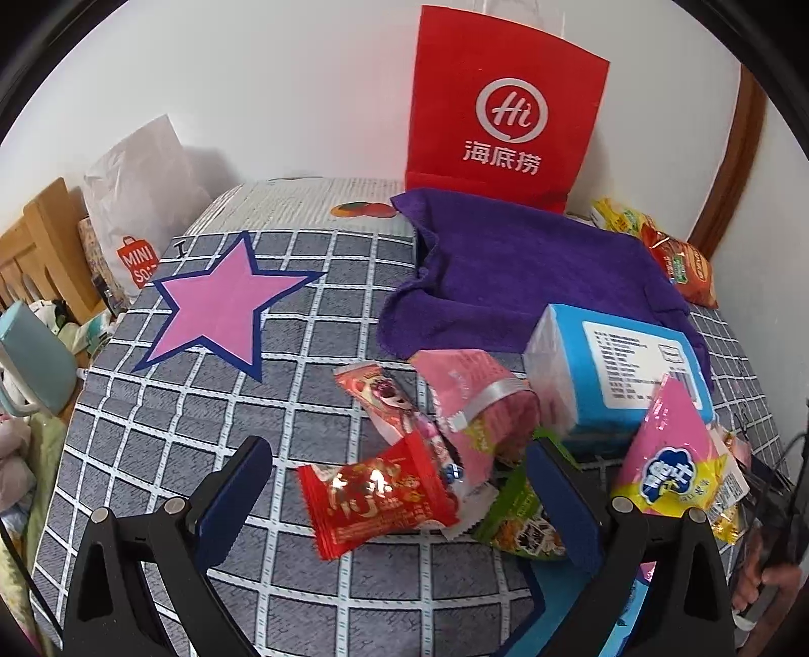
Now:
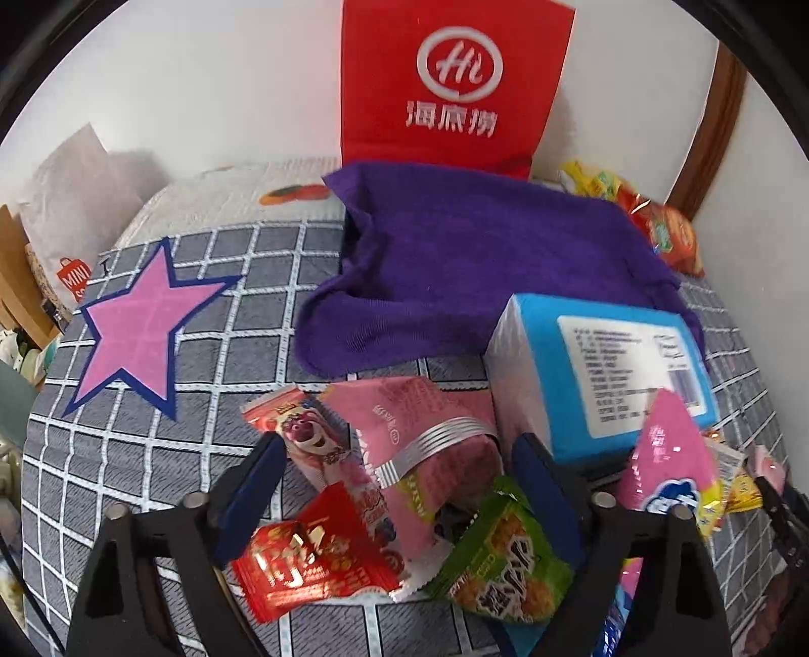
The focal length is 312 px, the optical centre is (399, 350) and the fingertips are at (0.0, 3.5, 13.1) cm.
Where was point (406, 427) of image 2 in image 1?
[474, 386]
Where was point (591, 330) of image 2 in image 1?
[607, 333]
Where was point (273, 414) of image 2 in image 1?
[361, 377]
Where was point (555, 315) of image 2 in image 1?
[581, 320]
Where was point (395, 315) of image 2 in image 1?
[459, 312]
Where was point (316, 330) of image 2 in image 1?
[398, 318]
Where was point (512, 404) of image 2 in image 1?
[547, 382]
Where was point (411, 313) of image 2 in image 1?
[472, 312]
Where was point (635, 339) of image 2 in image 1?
[642, 345]
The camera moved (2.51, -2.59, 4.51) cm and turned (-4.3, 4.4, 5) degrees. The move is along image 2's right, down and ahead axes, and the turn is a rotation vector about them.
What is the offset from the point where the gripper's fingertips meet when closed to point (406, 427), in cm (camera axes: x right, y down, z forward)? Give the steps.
Same point in image 1: (474, 386)
Lens distortion: small
Without the rotation = (474, 386) rotated by (4.3, -4.4, -5) degrees = (451, 357)
Disparity in y = 357 - 427 = -70 px
Pixels from centre = 357 - 350 = 7 px
Depth = (focal length * move down - pixels from centre * move ahead) / disparity = (312 * (-2.59) - 7 * 4.51) / (-70) = (-808.08 - 31.57) / (-70) = -839.65 / (-70) = 12.0 cm
Right of the camera = (x - centre x) * depth / focal length = (406 - 399) * 12.0 / 312 = 0.3 cm
Down from the camera = (y - centre y) * depth / focal length = (427 - 350) * 12.0 / 312 = 3.0 cm
Offset = (right, down, depth) - fingertips = (0.3, 3.0, 12.0) - (0.0, 3.5, 13.1) = (0.3, -0.5, -1.1) cm
Would closing now pinch that exact spot? yes
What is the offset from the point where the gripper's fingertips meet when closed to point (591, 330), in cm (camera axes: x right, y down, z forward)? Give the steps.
Same point in image 1: (607, 333)
Lens distortion: too large to triangulate
Depth by eye ≈ 13.8 cm
Right of the camera ≈ 9.9 cm
Down from the camera ≈ -1.1 cm
Offset = (right, down, depth) - fingertips = (9.9, -1.1, 13.8) - (0.0, 3.5, 13.1) = (9.9, -4.6, 0.7) cm
Would closing now pinch that exact spot? no
